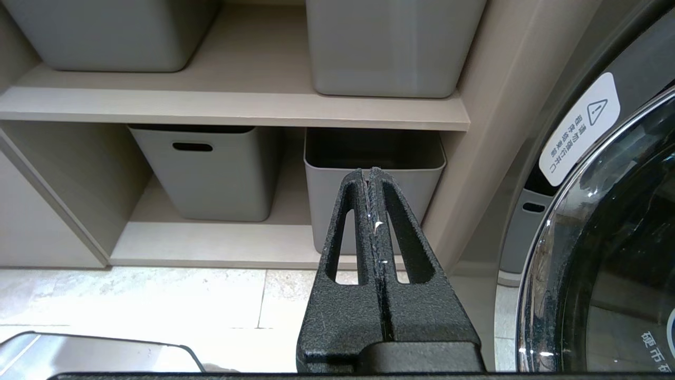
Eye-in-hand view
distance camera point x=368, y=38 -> It's roughly 0.472 m from the lens.
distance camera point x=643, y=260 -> It's roughly 0.248 m from the lens.
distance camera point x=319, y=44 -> It's roughly 0.483 m from the lens.
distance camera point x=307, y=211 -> It's roughly 0.900 m from the lens.
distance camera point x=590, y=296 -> It's roughly 0.294 m from the lens.
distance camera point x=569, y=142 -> It's roughly 0.295 m from the lens.
